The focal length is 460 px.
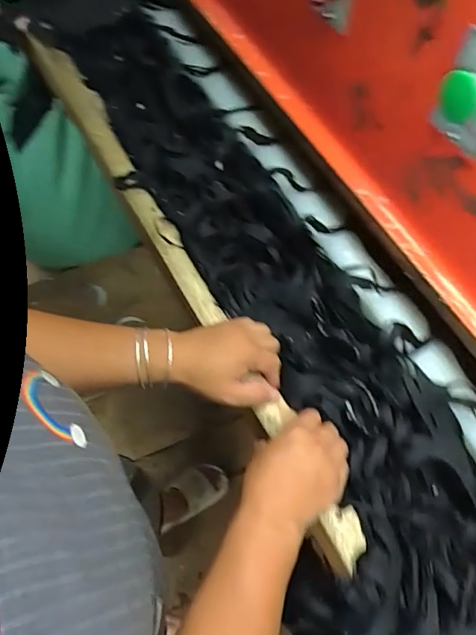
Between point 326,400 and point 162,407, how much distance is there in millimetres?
982

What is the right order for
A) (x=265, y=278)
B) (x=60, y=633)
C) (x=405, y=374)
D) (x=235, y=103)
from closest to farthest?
(x=60, y=633)
(x=405, y=374)
(x=265, y=278)
(x=235, y=103)

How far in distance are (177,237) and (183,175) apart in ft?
0.314

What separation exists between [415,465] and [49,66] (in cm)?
74.9

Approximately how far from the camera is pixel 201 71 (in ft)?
2.384

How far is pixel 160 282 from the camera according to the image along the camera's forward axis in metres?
1.551

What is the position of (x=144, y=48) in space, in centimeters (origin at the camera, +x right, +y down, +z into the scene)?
(-14.9, -42.7, 74.3)

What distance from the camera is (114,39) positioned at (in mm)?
751

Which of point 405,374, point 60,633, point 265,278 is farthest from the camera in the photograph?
point 265,278

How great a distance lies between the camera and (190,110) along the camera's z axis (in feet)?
2.314

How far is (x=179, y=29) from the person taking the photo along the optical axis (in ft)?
2.435

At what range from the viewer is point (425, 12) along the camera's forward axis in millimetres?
399

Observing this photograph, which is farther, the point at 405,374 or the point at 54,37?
the point at 54,37

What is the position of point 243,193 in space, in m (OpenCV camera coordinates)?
(0.008, -0.167, 0.621)

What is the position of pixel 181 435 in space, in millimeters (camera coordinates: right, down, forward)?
(-169, 357, 1368)

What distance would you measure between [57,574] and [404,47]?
0.506 metres

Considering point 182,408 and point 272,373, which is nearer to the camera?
point 272,373

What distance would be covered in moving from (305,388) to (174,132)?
16.00 inches

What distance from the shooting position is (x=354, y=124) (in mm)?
584

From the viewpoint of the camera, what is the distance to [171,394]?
4.704ft

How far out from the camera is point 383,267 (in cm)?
58.5

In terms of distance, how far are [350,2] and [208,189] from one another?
0.841ft
